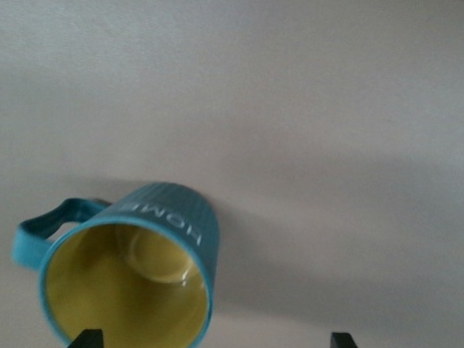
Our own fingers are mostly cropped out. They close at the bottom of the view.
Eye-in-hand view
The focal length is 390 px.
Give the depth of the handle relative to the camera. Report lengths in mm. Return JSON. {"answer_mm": 190}
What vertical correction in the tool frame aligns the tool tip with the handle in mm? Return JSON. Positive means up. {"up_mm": 35}
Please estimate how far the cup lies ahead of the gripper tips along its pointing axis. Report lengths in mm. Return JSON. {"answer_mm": 97}
